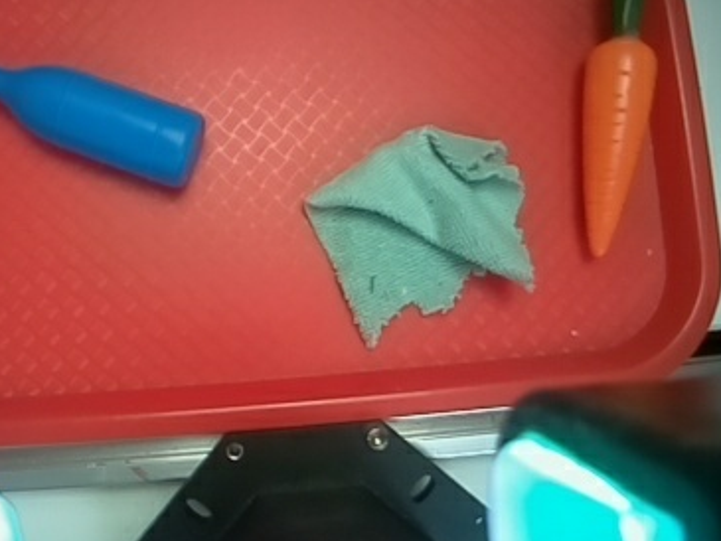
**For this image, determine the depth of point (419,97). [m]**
Approximately 0.305 m.

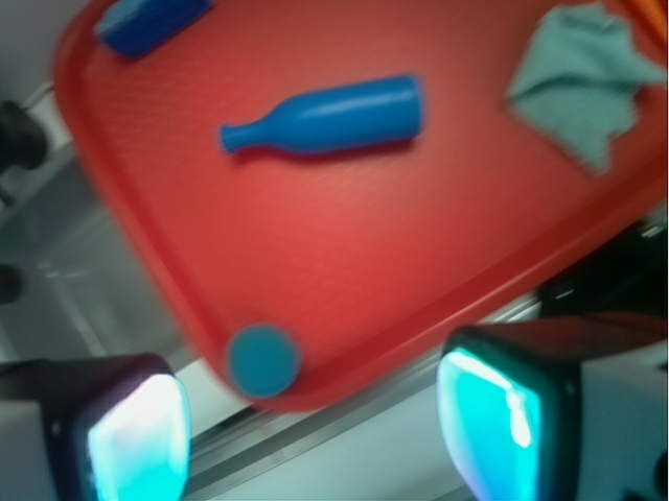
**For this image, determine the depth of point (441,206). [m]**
Approximately 0.200 m.

